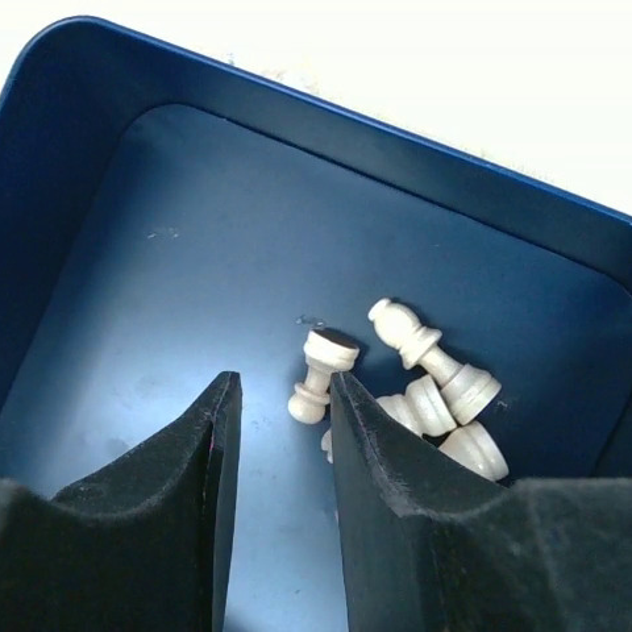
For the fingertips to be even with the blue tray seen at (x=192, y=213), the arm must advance 7.0 cm.
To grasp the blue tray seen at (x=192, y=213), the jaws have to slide left.
